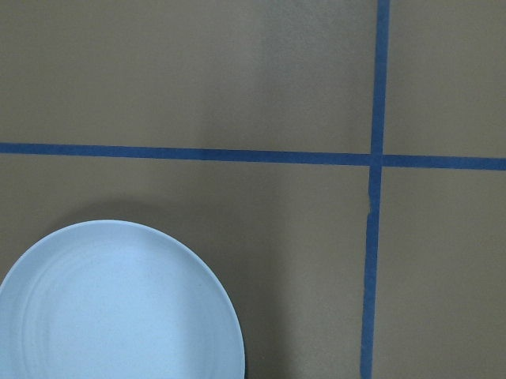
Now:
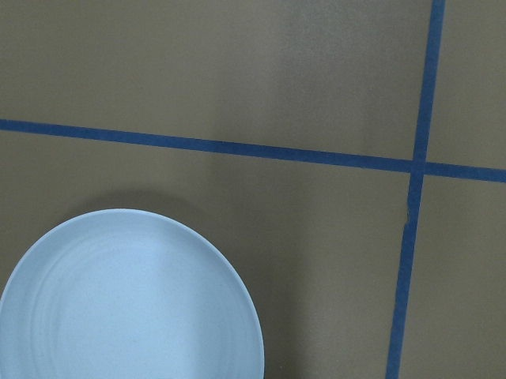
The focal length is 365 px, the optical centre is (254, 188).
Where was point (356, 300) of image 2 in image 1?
[329, 289]
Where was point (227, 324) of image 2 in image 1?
[209, 321]
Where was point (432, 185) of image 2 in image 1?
[390, 175]
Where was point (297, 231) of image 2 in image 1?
[269, 228]
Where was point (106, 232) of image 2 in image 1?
[87, 243]
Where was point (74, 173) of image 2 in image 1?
[53, 189]
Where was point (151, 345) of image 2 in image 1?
[139, 347]
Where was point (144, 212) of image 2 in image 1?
[121, 222]
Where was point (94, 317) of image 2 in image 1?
[82, 325]
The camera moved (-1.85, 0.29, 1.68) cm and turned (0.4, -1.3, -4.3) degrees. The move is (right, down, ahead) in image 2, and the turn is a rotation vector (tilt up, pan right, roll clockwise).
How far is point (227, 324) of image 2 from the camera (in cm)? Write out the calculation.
Match in image 1: (209, 321)
Lens distortion: small
With the camera's turn undone = (209, 321) rotated by (-0.4, 1.3, 4.3) degrees = (207, 320)
Shift in x = 207 − 227 = -20 px
Pixels from centre = 207 − 254 = -47 px
Depth = (focal length × move right − pixels from centre × move ahead) ÷ shift = (365 × (-1.85) − (-47) × 1.68) ÷ (-20) = (-675.25 − (-78.96)) ÷ (-20) = -596.29 ÷ (-20) = 29.8 cm
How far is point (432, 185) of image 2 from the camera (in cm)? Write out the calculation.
Match in image 1: (390, 175)
Lens distortion: small
With the camera's turn undone = (390, 175) rotated by (-0.4, 1.3, 4.3) degrees = (400, 188)
Shift in x = 400 − 432 = -32 px
Pixels from centre = 400 − 254 = 146 px
Depth = (focal length × move right − pixels from centre × move ahead) ÷ shift = (365 × (-1.85) − 146 × 1.68) ÷ (-32) = (-675.25 − 245.28) ÷ (-32) = -920.53 ÷ (-32) = 28.8 cm
